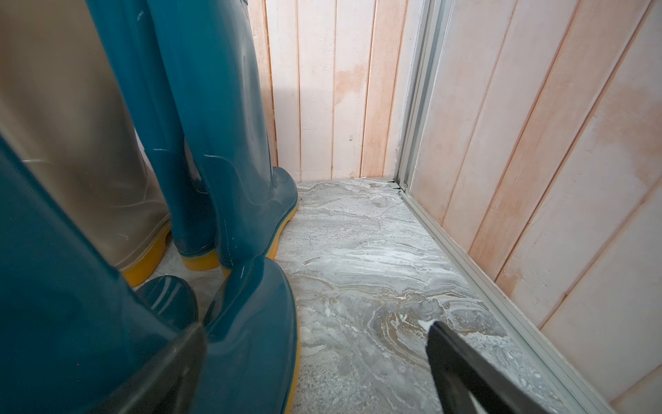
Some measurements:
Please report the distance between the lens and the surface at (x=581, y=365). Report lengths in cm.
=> 22.7 cm
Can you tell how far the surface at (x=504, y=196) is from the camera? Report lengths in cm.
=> 30.2 cm
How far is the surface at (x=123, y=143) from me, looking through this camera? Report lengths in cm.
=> 24.9 cm
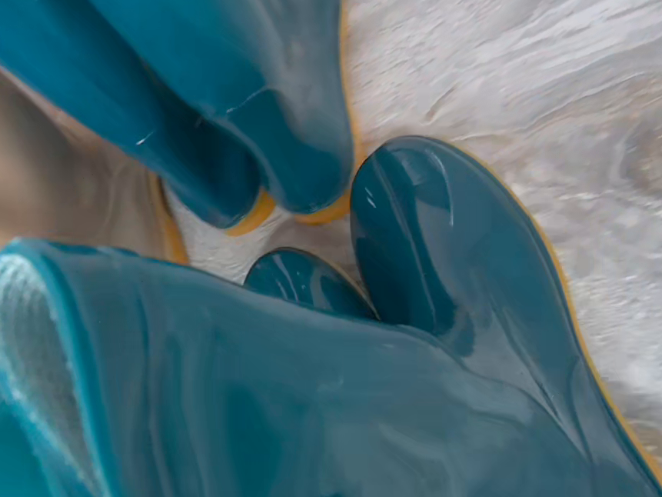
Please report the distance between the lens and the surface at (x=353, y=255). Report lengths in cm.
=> 35.1 cm
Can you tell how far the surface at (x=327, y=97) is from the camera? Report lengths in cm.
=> 32.9 cm
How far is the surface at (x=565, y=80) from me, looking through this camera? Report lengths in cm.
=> 34.6 cm
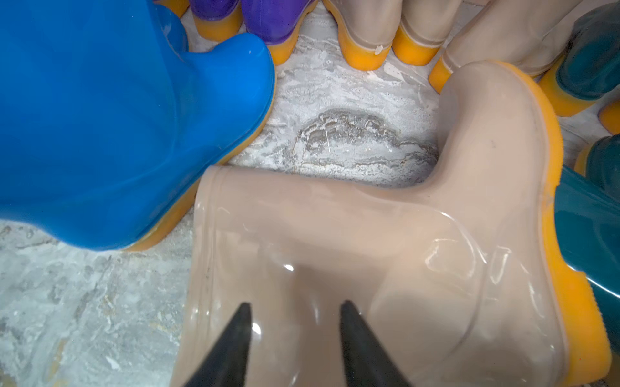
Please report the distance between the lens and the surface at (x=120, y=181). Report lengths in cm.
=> 12.9 cm
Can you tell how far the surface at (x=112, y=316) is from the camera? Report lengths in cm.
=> 16.7 cm
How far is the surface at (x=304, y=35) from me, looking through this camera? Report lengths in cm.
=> 31.5 cm
